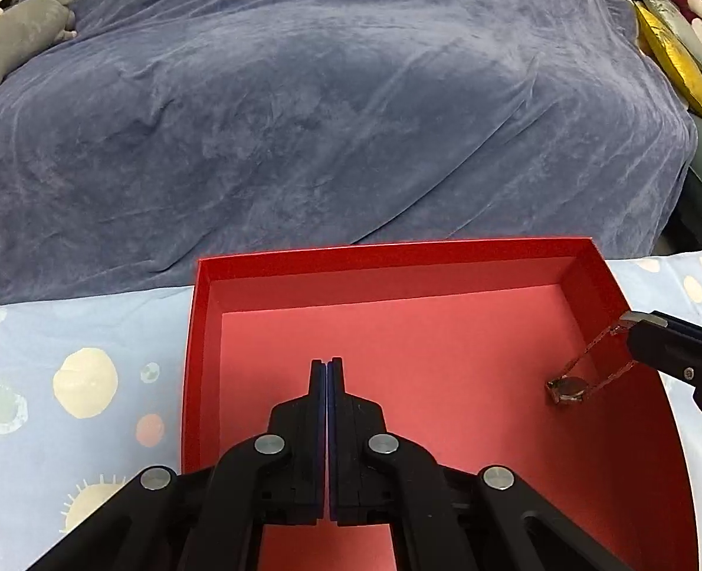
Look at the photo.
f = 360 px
Input: what depth is point 262,132 at
A. 19.1 cm B. 56.0 cm C. 32.7 cm D. 96.1 cm
Output: B.
Input: Of point 322,196 and point 219,273, which lies nearer to the camera?
A. point 322,196 B. point 219,273
Output: B.
Input: Tell me how far into the scene point 314,84 sits, measured from the camera.
A. 52.7 cm B. 24.1 cm C. 35.6 cm D. 77.8 cm
Output: A.
Input: depth from camera for point 212,351
A. 17.5 cm B. 5.7 cm C. 10.0 cm D. 3.3 cm
Output: A.
Input: Depth to point 323,522, please.
A. 25.6 cm B. 4.7 cm C. 14.5 cm D. 8.3 cm
Output: C.
